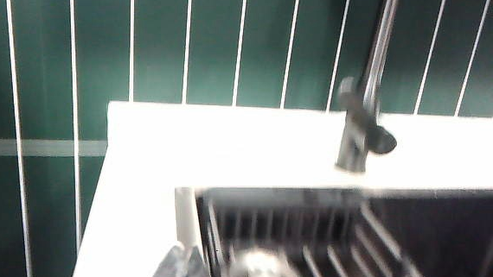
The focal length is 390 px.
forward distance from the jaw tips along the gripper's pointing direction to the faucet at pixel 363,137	34.9 cm
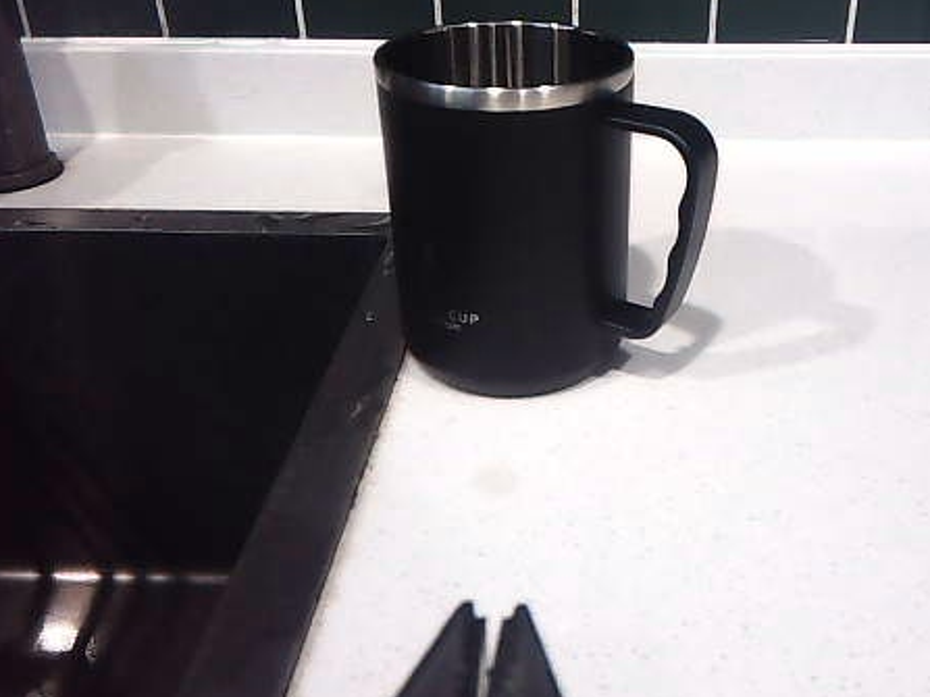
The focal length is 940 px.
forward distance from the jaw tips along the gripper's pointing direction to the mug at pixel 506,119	19.5 cm
